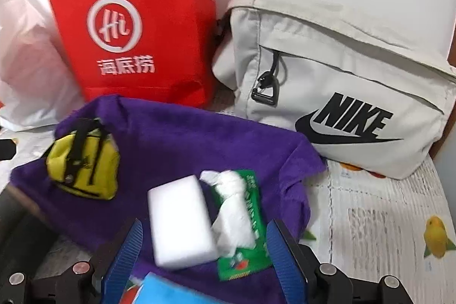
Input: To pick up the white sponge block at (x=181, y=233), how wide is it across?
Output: Around 55 millimeters
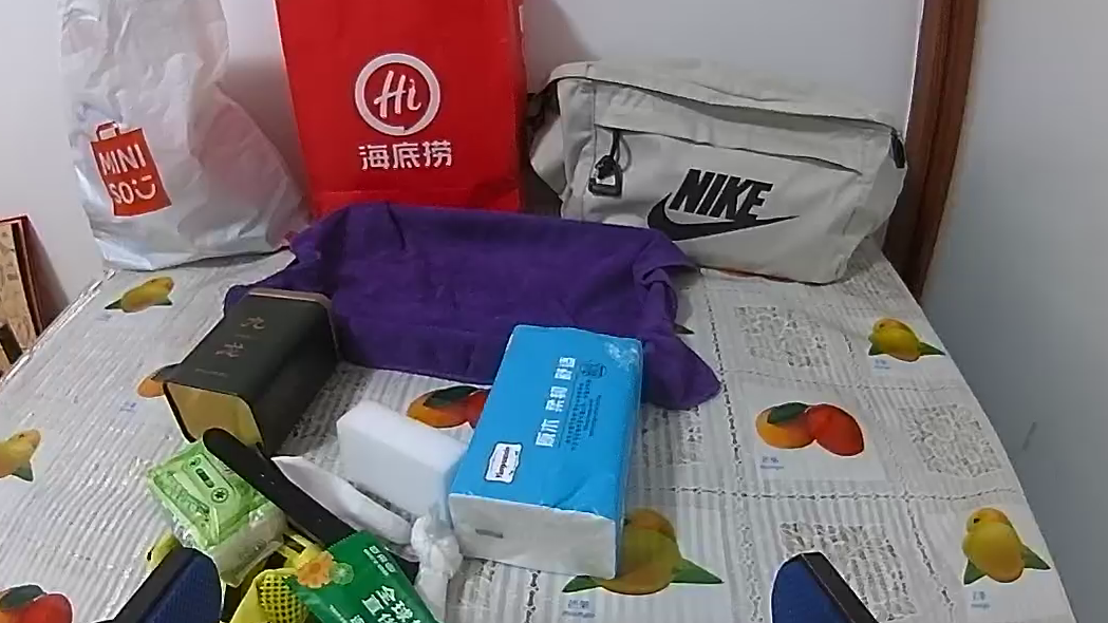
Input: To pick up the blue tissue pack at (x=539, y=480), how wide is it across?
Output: Around 87 millimeters
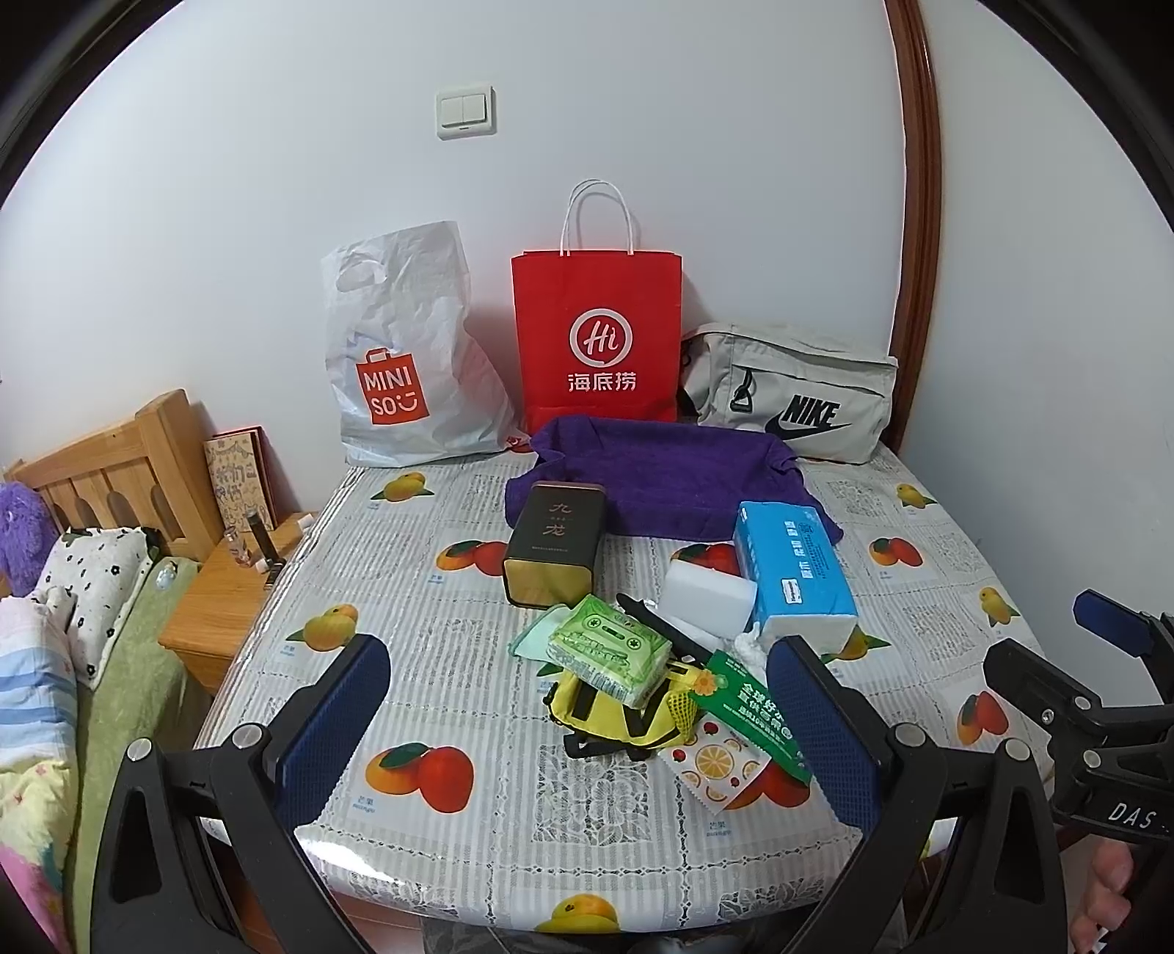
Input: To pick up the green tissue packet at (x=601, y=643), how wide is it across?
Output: Around 55 millimeters
